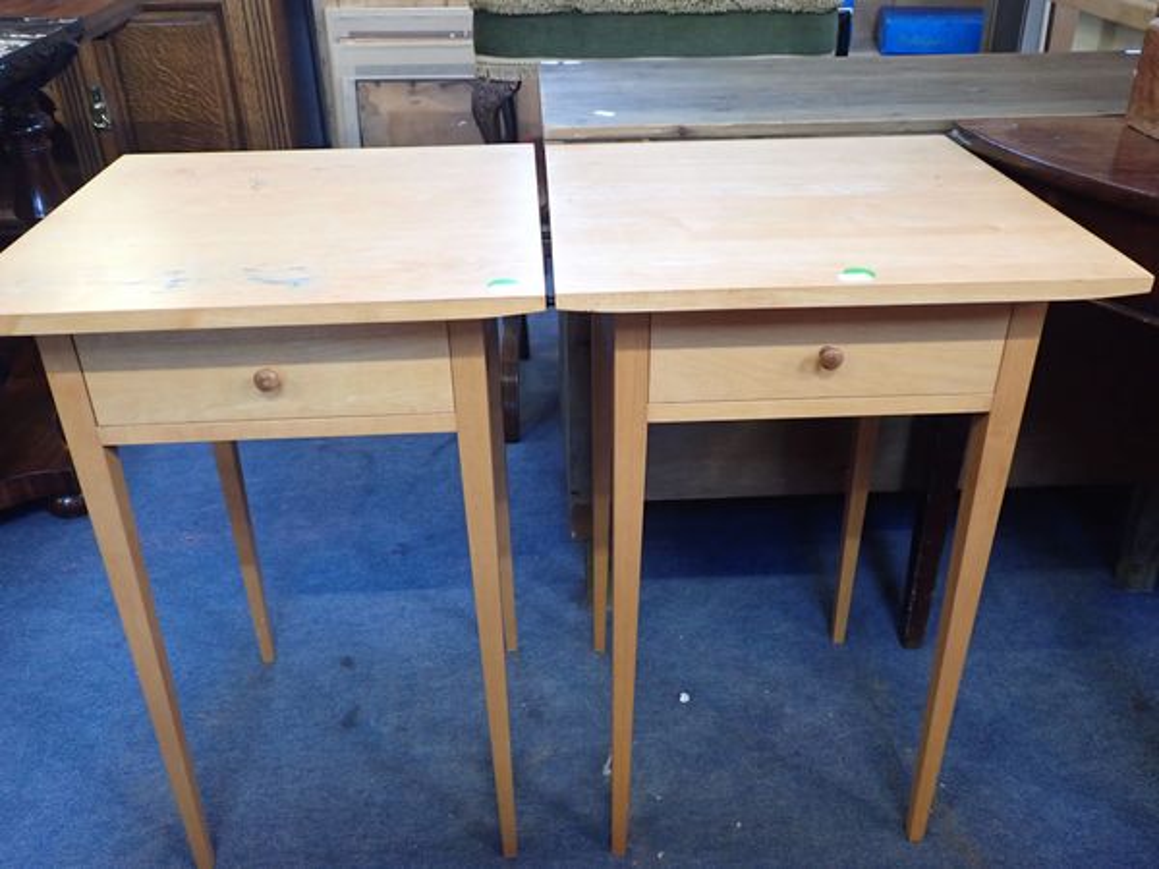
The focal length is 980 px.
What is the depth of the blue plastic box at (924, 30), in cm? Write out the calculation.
Endpoints: (876, 30), (985, 30)
Physical size ≈ 33.9 cm
Apparent size = 985 - 876 = 109 px
Distance = focal length * physical size / apparent size = 980 * 33.9 / 109 = 304.8 cm
